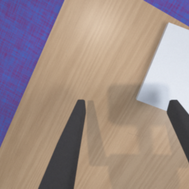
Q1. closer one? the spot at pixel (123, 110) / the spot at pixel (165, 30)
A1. spot at pixel (165, 30)

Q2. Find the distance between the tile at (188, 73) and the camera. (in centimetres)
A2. 14.8

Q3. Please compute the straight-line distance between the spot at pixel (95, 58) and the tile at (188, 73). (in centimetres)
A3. 8.9

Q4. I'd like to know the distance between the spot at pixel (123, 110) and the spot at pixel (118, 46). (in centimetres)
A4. 6.5

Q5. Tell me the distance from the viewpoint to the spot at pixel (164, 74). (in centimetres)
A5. 15.1

